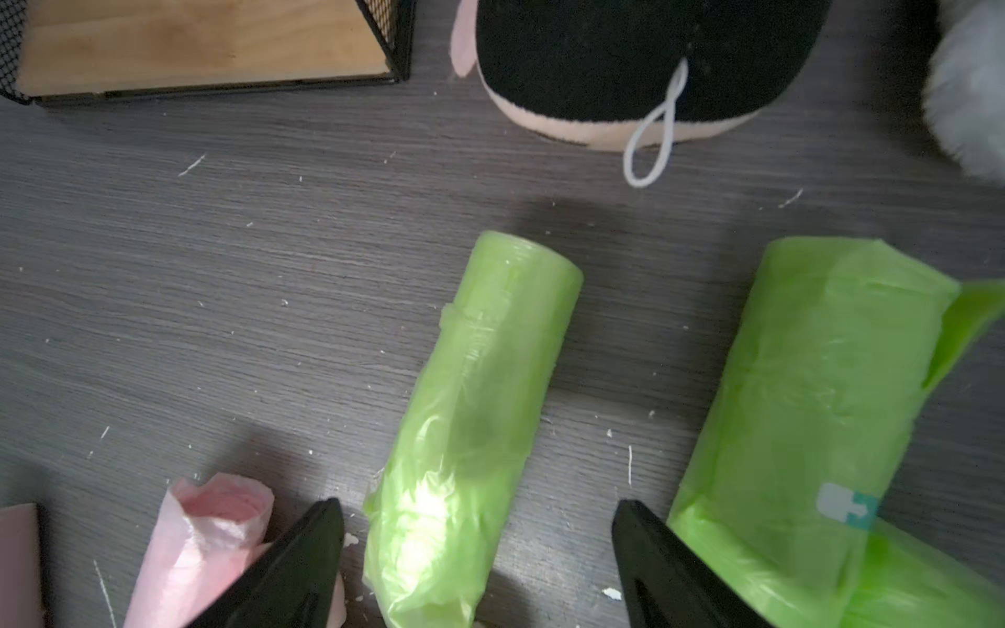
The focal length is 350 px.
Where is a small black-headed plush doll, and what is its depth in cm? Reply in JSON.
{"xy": [591, 68], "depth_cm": 10.8}
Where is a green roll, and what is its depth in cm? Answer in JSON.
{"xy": [437, 506], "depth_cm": 13.3}
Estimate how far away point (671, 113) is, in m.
0.101
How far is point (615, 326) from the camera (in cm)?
17.0
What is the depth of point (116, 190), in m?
0.244
